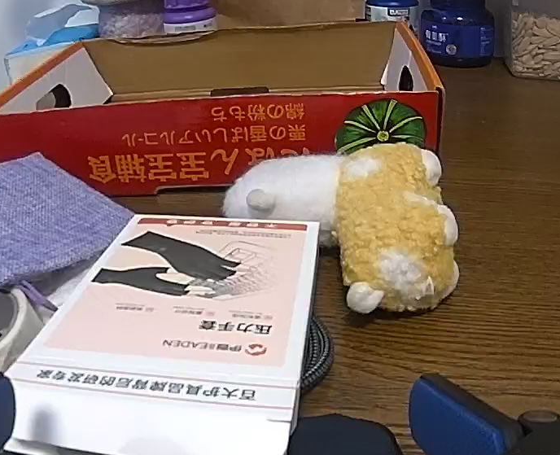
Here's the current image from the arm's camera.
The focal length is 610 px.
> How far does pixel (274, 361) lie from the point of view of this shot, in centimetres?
around 19.2 centimetres
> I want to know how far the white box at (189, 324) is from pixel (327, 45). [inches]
around 16.9 inches
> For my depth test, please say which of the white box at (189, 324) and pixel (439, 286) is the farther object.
pixel (439, 286)
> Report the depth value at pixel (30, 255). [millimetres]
around 291 millimetres
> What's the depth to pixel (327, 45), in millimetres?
around 576 millimetres
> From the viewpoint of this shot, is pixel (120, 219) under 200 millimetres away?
no
